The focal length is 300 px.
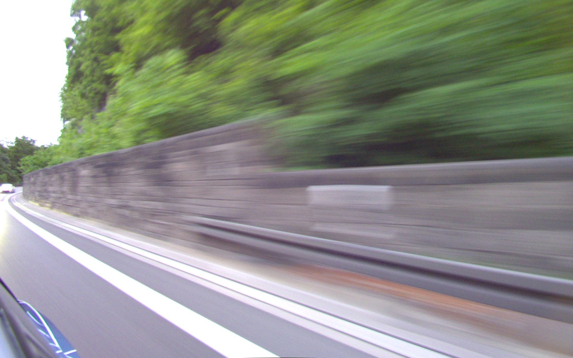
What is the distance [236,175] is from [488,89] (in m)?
4.54

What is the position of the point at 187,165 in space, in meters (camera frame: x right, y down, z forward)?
(-2.12, -0.27, 6.68)

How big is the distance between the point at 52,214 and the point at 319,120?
15610mm

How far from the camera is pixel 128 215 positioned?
29.3 feet

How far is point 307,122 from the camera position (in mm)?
6678

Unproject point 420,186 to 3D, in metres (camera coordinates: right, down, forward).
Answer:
(1.82, 0.11, 3.93)

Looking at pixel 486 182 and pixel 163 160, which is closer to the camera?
pixel 486 182

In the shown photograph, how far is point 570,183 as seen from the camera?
3.21 m

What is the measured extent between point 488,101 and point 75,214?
15.2 m

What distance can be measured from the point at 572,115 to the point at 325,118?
17.0ft

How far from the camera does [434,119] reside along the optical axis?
593cm

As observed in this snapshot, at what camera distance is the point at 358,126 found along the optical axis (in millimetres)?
5847

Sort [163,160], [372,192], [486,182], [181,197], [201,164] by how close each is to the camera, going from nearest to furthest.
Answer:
[486,182], [372,192], [201,164], [181,197], [163,160]

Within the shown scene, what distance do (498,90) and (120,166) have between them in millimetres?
10080

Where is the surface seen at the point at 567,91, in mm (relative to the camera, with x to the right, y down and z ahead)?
(5737, -1687, 5983)

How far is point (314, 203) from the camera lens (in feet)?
15.2

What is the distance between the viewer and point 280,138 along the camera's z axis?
539 cm

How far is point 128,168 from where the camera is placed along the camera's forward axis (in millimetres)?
9201

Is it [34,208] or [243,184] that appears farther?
[34,208]

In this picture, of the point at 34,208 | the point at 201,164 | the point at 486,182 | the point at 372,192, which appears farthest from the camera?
the point at 34,208

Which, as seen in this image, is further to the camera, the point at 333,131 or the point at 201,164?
the point at 333,131

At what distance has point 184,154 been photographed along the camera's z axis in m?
6.88

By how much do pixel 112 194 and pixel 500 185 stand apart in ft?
34.1
